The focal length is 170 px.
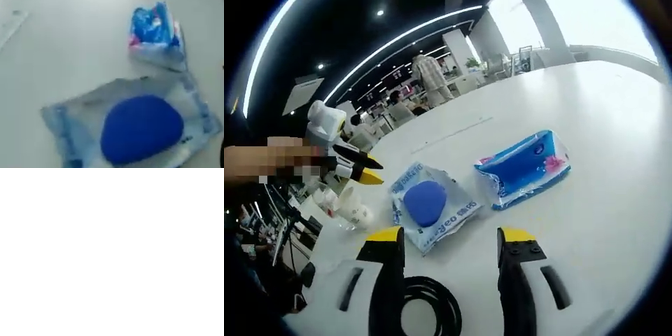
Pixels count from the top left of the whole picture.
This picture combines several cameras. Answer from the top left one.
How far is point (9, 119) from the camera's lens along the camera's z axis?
0.19 metres

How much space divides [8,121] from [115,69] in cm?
16.7

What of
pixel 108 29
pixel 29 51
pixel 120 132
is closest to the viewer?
pixel 120 132

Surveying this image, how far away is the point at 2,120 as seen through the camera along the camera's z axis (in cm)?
18.5

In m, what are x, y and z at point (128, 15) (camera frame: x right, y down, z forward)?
(0.039, -0.140, 0.335)

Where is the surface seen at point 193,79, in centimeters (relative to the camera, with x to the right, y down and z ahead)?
(14.1, -1.1, 27.0)

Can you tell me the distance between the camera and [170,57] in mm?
258

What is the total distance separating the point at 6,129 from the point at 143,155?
17.0 cm

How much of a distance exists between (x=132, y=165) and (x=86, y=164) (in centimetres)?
5.2

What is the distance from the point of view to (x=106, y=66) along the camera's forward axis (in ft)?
0.84

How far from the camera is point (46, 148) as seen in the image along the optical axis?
17.8 cm

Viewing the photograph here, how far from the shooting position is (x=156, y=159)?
0.18 meters

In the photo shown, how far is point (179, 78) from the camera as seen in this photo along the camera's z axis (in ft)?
0.80

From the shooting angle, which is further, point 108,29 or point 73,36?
point 108,29

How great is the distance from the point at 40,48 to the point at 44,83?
70 mm

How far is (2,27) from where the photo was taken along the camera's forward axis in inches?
11.03

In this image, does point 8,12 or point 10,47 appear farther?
point 8,12

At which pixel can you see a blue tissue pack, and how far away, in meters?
(154,33), 0.269 meters
